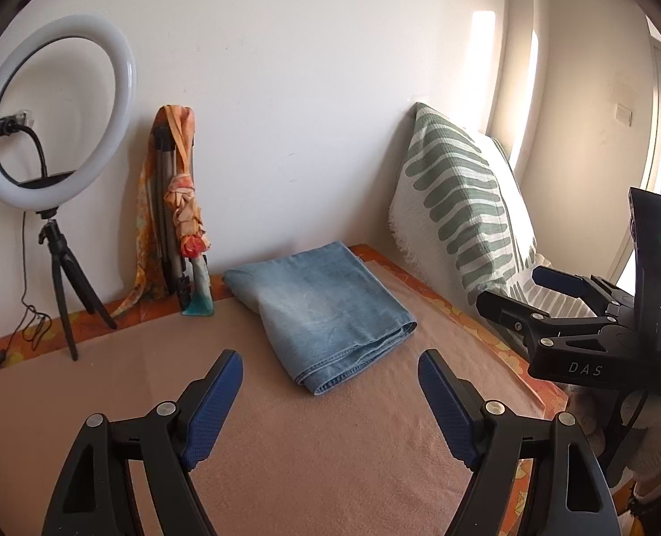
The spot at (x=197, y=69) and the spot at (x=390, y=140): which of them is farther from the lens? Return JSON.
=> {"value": "spot at (x=390, y=140)"}
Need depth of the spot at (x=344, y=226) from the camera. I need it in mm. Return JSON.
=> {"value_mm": 627}
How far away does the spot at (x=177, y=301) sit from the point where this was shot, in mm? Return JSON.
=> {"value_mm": 398}
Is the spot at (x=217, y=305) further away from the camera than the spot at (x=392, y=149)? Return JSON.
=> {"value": false}
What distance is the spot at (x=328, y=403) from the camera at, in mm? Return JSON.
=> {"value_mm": 308}
